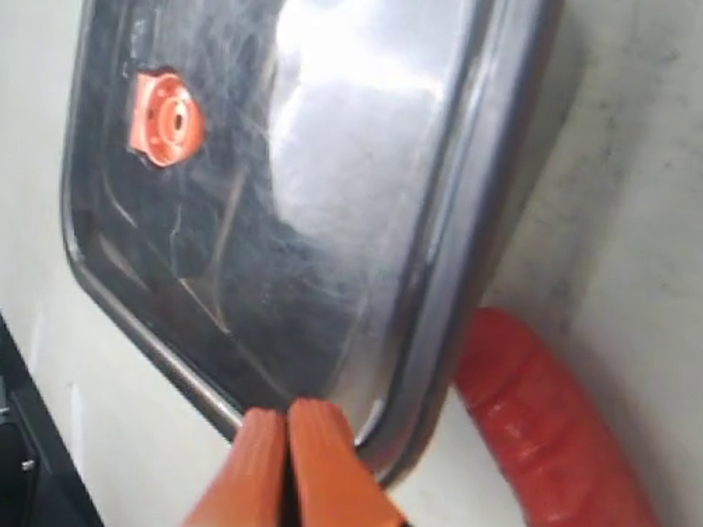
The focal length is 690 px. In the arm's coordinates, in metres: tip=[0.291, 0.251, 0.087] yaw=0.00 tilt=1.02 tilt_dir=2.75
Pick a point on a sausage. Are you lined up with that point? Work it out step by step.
Sausage: at (569, 471)
Spot straight below the gripper: (572, 414)
Gap right in the image: about 0.001 m
Gap up in the image: about -0.013 m
Image right, in the arm's axes = (cos(yaw), sin(yaw)) = (cos(0.00), sin(0.00)) = (1.000, 0.000)
Image up, in the arm's axes = (-sin(yaw), cos(yaw)) = (0.000, 1.000)
Move = gap right * image right + gap up * image up = 0.001 * (1.000, 0.000) + (-0.013) * (0.000, 1.000) = (0.001, -0.013) m
Goal = tip + move = (0.291, 0.251) + (0.001, -0.013) = (0.292, 0.238) m
Length of the move = sqrt(0.001^2 + (-0.013)^2) = 0.013 m
Lined up (within 0.02 m)? 0.013 < 0.02, so yes
